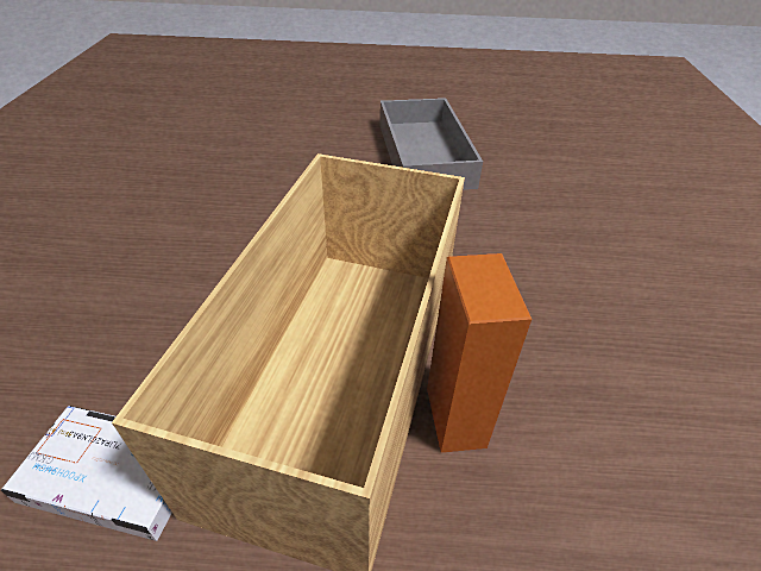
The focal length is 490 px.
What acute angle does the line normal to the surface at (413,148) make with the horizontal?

90 degrees

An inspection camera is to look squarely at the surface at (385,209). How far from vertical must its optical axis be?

90 degrees

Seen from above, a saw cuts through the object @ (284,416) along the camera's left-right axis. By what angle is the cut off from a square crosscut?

15 degrees

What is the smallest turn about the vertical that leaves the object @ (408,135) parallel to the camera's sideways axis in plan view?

82 degrees

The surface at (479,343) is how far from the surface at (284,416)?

0.14 metres

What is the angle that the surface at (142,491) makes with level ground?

0 degrees

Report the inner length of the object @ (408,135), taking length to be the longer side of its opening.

0.14 metres

